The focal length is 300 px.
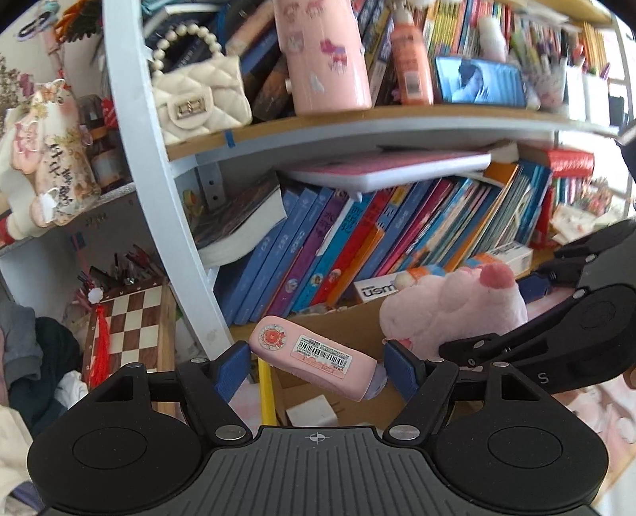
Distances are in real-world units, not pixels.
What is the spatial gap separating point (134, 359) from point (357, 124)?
1.436ft

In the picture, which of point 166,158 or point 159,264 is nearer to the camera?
point 166,158

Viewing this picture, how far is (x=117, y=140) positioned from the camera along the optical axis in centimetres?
32.6

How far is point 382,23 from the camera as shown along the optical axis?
0.288 m

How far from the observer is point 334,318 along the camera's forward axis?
1.126 ft

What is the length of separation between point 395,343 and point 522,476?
0.099 meters

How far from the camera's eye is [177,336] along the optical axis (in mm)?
425

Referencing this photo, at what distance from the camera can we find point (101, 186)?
1.036ft

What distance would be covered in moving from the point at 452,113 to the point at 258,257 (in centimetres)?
32.9

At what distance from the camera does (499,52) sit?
28.0cm

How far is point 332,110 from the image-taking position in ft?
0.866

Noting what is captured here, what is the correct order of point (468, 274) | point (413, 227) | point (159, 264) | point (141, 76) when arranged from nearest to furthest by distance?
1. point (468, 274)
2. point (141, 76)
3. point (413, 227)
4. point (159, 264)

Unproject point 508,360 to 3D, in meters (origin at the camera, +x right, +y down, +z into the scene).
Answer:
(0.083, 0.038, 0.107)

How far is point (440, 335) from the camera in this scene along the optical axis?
0.576 feet

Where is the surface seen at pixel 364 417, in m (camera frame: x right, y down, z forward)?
(0.056, 0.174, 0.328)

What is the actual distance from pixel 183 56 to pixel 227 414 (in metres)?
0.370

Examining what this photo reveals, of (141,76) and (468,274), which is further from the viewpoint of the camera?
(141,76)

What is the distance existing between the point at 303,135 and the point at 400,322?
30.2cm

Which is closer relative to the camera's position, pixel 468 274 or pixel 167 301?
pixel 468 274

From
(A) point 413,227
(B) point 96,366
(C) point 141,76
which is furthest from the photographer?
(A) point 413,227

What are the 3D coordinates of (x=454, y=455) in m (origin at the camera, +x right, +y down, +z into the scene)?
(0.028, 0.038, 0.049)

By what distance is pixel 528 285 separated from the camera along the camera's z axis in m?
0.174

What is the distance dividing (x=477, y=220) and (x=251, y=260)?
37.2 centimetres
